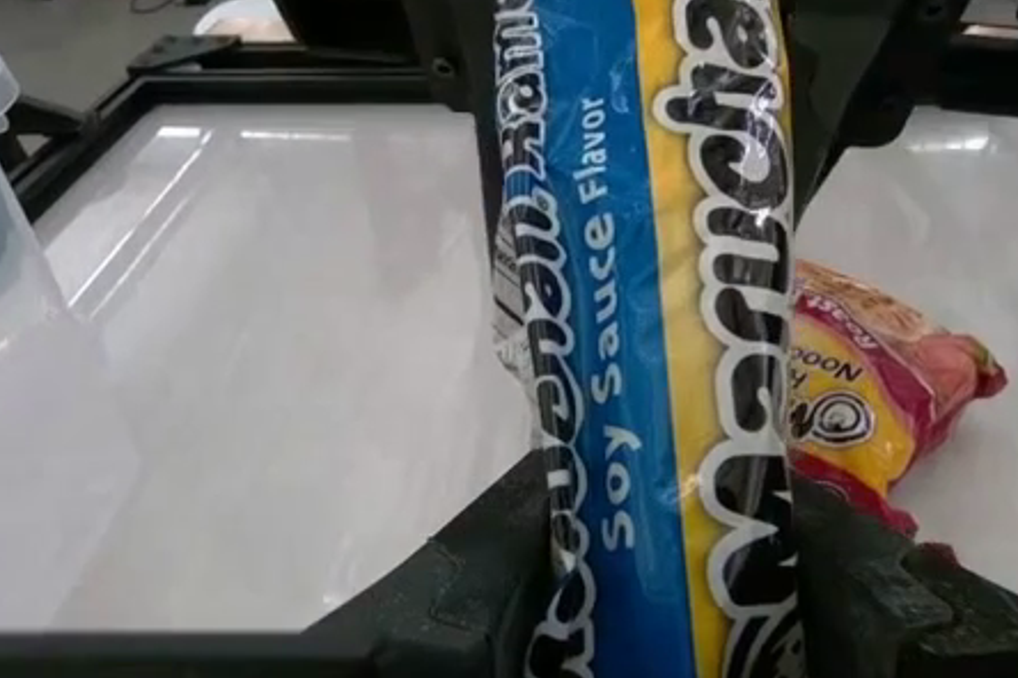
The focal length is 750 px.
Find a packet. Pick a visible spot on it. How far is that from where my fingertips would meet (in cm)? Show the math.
Where the fingertips would meet: at (650, 497), depth ~ 11.0 cm
Packet: at (638, 40), depth ~ 8.6 cm
Ahead = object depth - fingertip depth = 8.6 - 11.0 = -2.4 cm
Right of the fingertips ~ -0.4 cm
Down from the fingertips ~ -5.7 cm
Distance = sqrt(ahead**2 + right**2 + down**2) = sqrt((-2.4)**2 + (-0.4)**2 + (-5.7)**2) = 6.2 cm
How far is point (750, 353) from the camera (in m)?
0.078
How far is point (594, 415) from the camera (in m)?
0.079
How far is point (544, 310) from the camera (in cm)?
8.3
